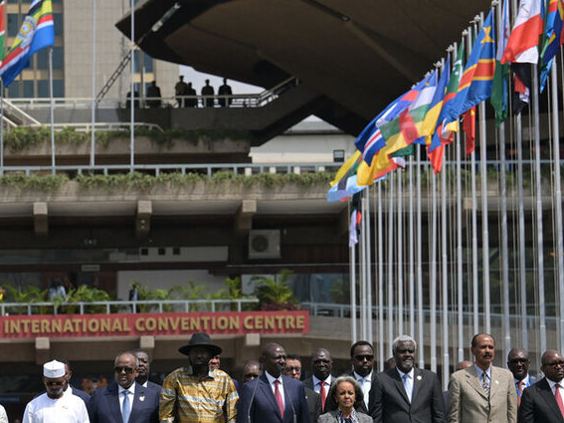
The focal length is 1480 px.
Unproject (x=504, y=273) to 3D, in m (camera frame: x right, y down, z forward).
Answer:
(3.57, 0.99, 24.01)

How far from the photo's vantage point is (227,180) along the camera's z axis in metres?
41.4

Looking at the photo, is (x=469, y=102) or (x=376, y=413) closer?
(x=376, y=413)

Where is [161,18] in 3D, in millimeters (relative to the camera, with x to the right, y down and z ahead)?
(-4030, -6463, 49440)

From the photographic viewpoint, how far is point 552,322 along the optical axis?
3418cm

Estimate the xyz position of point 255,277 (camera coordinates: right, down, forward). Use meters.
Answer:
(-0.78, 1.92, 43.14)

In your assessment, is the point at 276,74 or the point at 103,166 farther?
the point at 276,74

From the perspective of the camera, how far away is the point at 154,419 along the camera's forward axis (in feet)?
41.8

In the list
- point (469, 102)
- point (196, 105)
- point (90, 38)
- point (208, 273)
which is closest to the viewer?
point (469, 102)

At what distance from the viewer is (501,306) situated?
39.3 meters

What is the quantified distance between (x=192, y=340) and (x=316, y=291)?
32437 mm

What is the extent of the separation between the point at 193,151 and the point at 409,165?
66.3 feet

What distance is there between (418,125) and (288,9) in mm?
20778

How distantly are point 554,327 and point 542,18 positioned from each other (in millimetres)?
14790

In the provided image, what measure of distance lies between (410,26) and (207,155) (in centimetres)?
948

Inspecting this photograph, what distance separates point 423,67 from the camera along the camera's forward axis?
47.1 meters

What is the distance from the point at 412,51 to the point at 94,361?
14447mm

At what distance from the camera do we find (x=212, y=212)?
1683 inches

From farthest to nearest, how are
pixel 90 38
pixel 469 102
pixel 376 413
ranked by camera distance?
pixel 90 38, pixel 469 102, pixel 376 413

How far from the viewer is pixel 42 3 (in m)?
37.2

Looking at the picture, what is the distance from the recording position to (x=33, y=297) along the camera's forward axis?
38.2 metres

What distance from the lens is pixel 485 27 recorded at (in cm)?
2222
